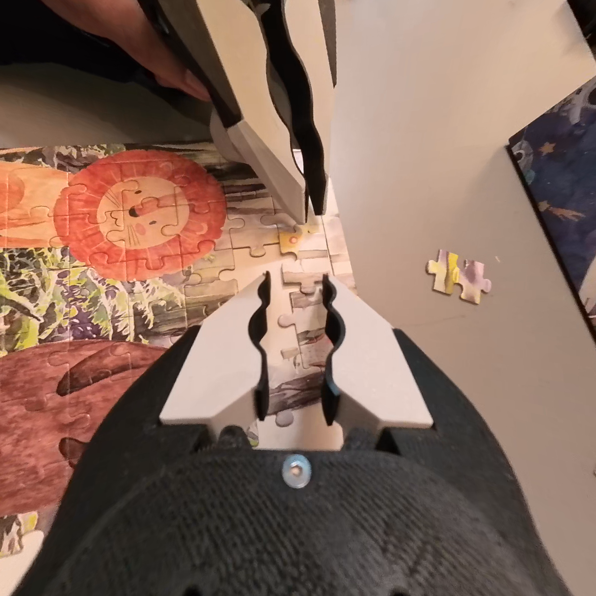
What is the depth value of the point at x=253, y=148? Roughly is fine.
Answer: The camera is 12 cm from the point at x=253, y=148.
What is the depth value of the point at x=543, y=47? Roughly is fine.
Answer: The camera is 24 cm from the point at x=543, y=47.
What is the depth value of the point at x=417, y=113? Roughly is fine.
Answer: The camera is 20 cm from the point at x=417, y=113.
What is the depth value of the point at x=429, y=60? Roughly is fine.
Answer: The camera is 22 cm from the point at x=429, y=60.
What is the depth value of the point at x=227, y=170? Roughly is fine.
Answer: The camera is 17 cm from the point at x=227, y=170.
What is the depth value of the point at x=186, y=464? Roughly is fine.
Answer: The camera is 5 cm from the point at x=186, y=464.
